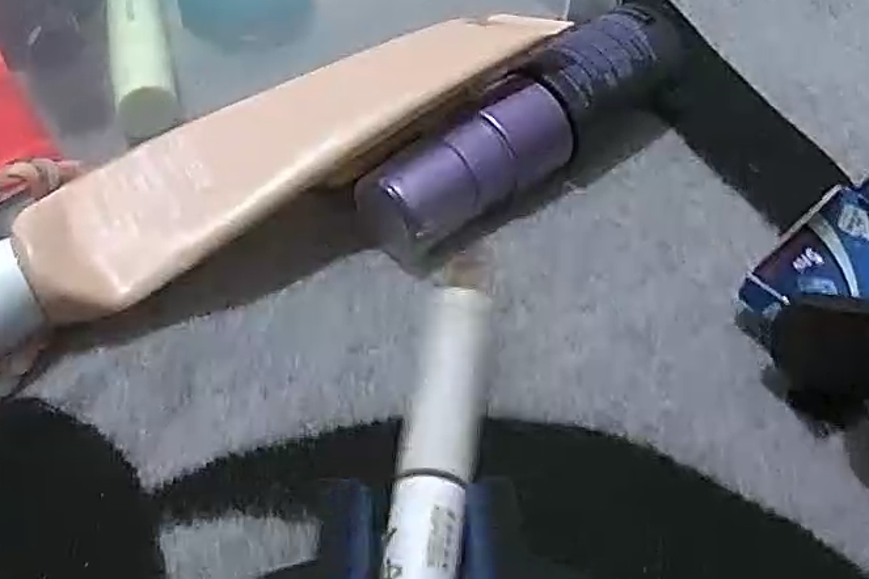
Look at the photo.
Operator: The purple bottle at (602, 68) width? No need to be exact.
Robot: ~2cm
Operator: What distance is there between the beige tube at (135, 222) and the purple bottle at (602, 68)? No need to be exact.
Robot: ~10cm
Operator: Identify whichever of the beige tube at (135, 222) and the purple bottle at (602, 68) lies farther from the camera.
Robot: the purple bottle
